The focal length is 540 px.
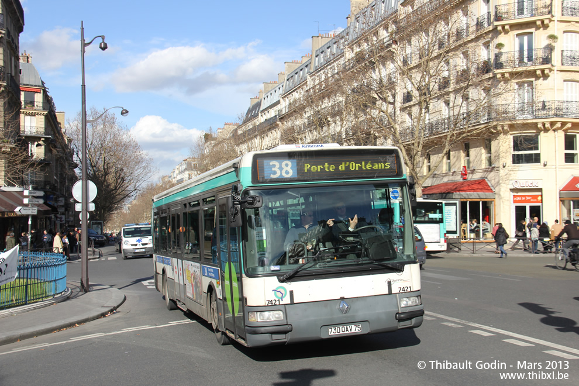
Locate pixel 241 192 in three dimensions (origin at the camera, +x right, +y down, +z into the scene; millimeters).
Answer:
(-571, -10, 6449)

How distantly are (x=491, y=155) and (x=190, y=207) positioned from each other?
30.1m

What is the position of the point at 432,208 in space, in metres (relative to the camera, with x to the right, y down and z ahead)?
(7.42, 0.80, 28.28)

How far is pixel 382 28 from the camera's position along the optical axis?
34875mm

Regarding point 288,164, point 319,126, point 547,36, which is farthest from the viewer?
point 319,126

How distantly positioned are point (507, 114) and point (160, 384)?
1220 inches

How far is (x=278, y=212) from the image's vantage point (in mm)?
6426

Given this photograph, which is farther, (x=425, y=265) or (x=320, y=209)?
(x=425, y=265)

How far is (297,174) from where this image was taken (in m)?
6.66

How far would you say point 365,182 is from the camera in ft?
22.5

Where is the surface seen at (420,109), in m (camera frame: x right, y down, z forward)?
(7.31, -4.66, 30.48)

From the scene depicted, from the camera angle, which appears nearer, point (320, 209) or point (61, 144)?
point (320, 209)

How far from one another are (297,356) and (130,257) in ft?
97.9

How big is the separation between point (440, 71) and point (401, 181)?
83.4 feet

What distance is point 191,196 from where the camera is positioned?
9703 mm

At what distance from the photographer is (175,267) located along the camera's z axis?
10969mm

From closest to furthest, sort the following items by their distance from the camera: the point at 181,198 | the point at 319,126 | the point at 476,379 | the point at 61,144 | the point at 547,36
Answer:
the point at 476,379 < the point at 181,198 < the point at 547,36 < the point at 319,126 < the point at 61,144

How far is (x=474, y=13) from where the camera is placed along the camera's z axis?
3641cm

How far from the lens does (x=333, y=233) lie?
6488 millimetres

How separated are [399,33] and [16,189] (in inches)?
971

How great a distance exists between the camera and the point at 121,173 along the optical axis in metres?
60.8

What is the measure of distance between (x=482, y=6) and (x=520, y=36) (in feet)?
10.8
